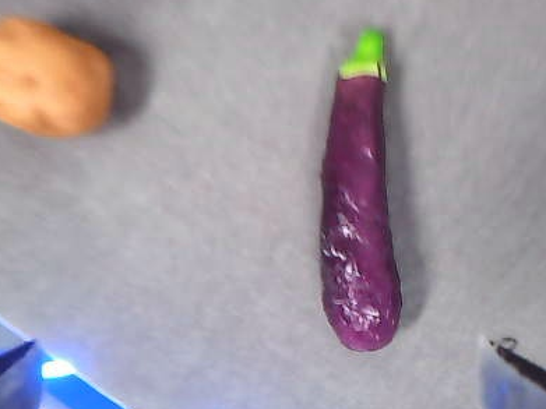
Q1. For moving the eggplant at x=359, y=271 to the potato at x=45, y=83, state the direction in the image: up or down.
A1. up

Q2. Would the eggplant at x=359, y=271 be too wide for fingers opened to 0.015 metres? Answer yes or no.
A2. yes

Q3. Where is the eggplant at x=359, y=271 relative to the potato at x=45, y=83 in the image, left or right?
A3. right

